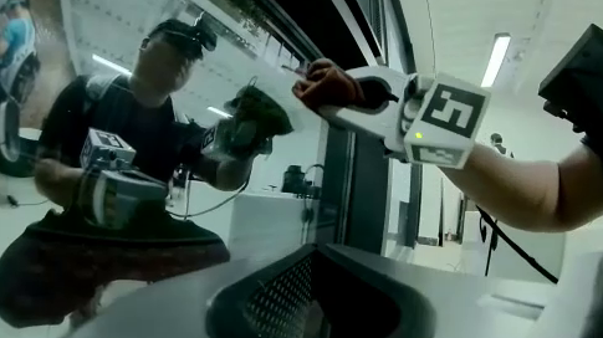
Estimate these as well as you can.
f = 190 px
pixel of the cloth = (326, 85)
